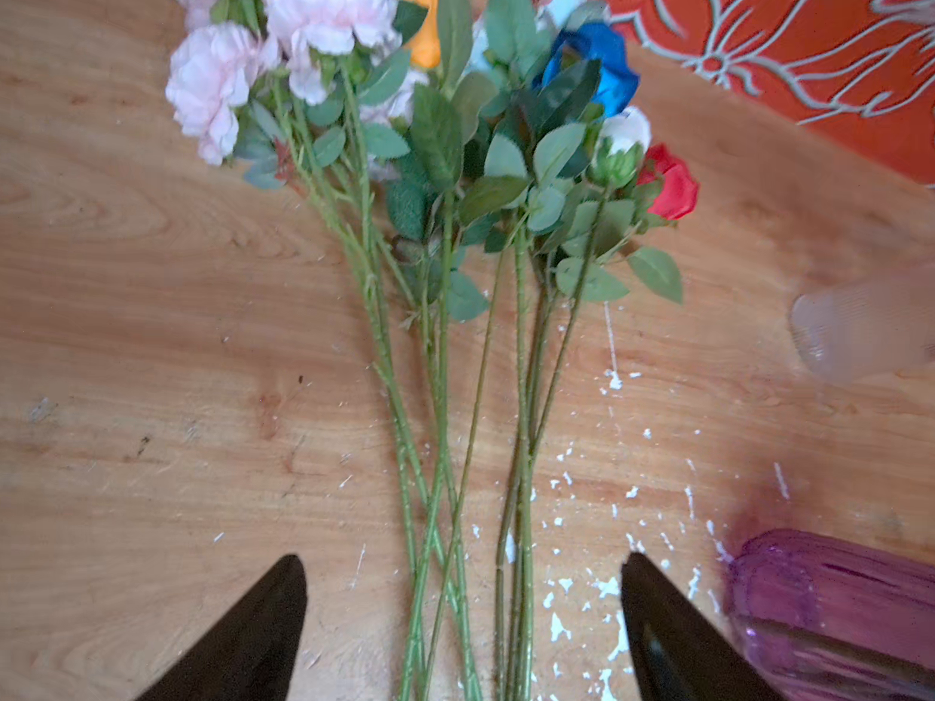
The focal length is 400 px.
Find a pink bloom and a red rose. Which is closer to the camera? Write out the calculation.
Pink bloom: at (221, 58), depth ≈ 21.4 cm
Red rose: at (675, 202), depth ≈ 33.5 cm
Comparison: 21.4 < 33.5
Answer: pink bloom
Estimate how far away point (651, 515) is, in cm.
29.3
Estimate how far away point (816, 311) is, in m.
0.382
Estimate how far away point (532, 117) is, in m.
0.278
